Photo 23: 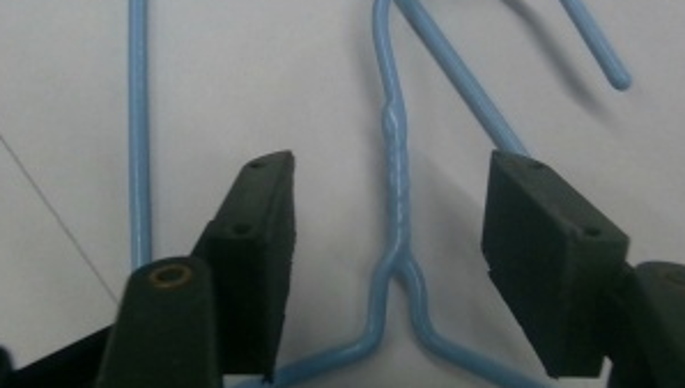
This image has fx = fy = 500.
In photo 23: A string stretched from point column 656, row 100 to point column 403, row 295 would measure 0.08 m.
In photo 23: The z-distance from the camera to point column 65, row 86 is 0.13 m.
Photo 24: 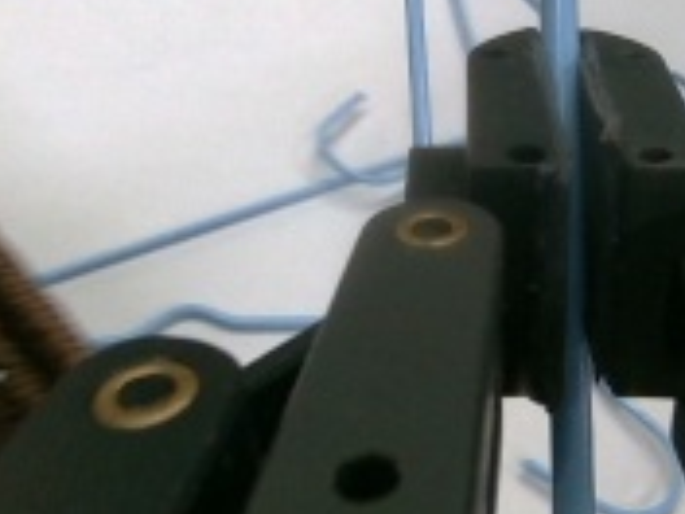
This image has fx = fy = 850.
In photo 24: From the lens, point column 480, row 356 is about 0.06 m away.
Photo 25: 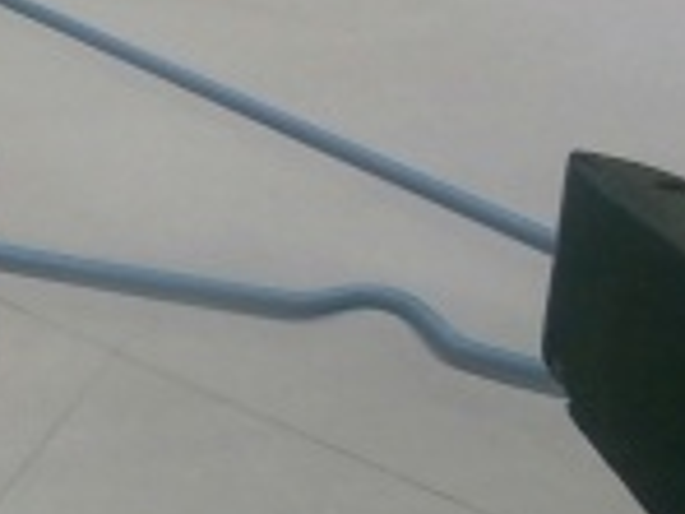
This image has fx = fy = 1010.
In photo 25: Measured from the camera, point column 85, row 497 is 0.20 m away.
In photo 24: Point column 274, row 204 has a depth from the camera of 0.38 m.
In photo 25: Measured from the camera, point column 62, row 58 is 0.30 m away.
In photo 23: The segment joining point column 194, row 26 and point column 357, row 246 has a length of 0.07 m.
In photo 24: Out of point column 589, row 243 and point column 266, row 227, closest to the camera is point column 589, row 243.
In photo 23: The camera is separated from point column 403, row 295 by 0.12 m.
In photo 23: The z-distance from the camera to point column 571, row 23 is 0.13 m.
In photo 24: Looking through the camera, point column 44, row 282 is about 0.34 m away.
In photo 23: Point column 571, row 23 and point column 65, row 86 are 0.14 m apart.
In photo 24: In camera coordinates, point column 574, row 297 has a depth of 0.09 m.
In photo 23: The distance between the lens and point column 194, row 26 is 0.13 m.
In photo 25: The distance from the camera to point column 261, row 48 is 0.30 m.
